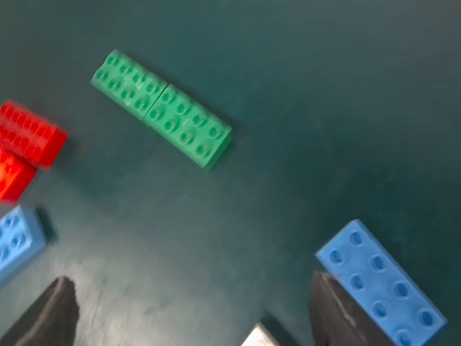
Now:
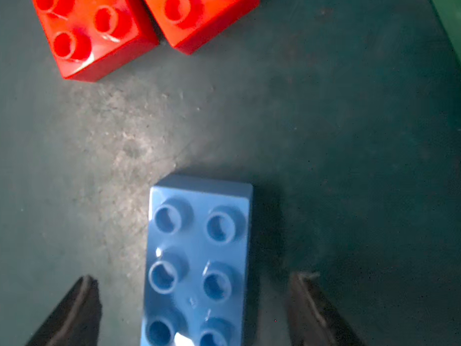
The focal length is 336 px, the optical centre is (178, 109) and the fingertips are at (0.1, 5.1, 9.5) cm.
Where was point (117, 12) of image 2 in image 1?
[11, 165]
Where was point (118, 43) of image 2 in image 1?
[15, 175]
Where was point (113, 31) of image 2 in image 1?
[11, 171]
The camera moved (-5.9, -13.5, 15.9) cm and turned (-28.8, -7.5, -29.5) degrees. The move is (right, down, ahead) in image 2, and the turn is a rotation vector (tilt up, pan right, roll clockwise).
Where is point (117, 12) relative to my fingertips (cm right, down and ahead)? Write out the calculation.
In image 1: (11, 165)
Lens distortion: small, but non-square pixels can throw off triangulation
Estimated depth ≈ 11.1 cm
Right of the camera ≈ -2.0 cm
Down from the camera ≈ -3.0 cm
Offset = (right, down, depth) − fingertips = (-2.0, -3.0, 11.1) − (0.1, 5.1, 9.5) = (-2.1, -8.1, 1.6) cm
Is that point where the fingertips would close? no
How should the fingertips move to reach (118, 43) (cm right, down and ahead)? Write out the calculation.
In image 1: (15, 175)
Lens distortion: small, but non-square pixels can throw off triangulation
Estimated depth ≈ 11.3 cm
Right of the camera = (x − centre x) × depth / focal length = (118 − 178) × 11.3 / 336 = -2.0 cm
Down from the camera = (y − centre y) × depth / focal length = (43 − 109) × 11.3 / 336 = -2.2 cm
Offset = (right, down, depth) − fingertips = (-2.0, -2.2, 11.3) − (0.1, 5.1, 9.5) = (-2.1, -7.3, 1.8) cm
Is that point where the fingertips would close? no
